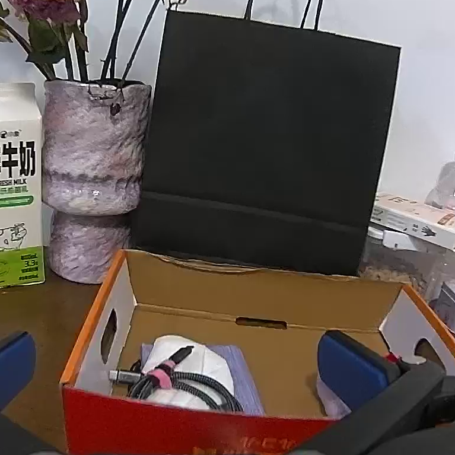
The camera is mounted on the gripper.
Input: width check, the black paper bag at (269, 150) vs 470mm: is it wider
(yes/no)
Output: No.
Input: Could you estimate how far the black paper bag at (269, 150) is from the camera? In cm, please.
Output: 45.5cm.
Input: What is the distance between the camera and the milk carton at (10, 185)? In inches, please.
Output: 18.2in.
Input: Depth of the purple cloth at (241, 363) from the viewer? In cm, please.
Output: 40.6cm.
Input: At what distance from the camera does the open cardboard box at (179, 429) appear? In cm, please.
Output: 26.2cm.
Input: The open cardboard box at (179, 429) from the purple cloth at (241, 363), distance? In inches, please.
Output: 6.1in.
